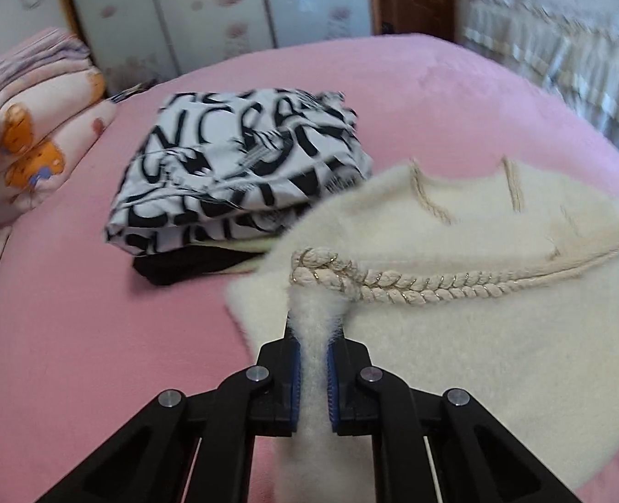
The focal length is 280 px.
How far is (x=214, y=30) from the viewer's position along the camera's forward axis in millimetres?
1390

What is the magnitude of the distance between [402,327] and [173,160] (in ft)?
0.968

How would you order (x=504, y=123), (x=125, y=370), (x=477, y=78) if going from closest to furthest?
(x=125, y=370), (x=504, y=123), (x=477, y=78)

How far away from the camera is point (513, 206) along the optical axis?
28.7 cm

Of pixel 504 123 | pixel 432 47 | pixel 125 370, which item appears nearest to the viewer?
pixel 125 370

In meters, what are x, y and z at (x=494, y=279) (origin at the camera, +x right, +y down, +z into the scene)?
(0.123, 0.019, 0.159)

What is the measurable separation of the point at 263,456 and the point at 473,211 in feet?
1.083

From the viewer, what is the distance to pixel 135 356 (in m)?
0.248

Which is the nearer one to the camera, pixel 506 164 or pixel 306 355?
pixel 306 355

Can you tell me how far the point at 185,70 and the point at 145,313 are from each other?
2008 mm

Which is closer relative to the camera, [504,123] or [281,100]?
[281,100]

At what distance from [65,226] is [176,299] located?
0.413 metres

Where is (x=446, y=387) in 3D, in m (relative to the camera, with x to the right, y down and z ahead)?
(0.077, 0.076, 0.132)

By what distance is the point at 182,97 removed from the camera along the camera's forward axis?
376 mm

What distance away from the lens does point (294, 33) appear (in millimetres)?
1504

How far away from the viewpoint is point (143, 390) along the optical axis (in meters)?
0.222

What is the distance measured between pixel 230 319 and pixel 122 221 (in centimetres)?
14.8

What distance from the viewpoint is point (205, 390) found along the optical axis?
0.730 feet

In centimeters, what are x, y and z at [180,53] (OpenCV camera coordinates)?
(-90.3, -138.0, 146.6)

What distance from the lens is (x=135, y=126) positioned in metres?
0.733

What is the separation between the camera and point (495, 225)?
10.47 inches

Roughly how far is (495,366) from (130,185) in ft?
1.282

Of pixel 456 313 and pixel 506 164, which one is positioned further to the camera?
pixel 506 164
